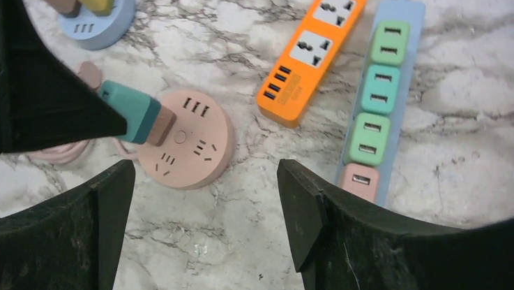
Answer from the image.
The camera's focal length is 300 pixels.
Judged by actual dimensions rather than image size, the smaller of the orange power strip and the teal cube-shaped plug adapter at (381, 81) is the teal cube-shaped plug adapter.
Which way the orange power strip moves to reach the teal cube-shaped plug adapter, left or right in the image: right.
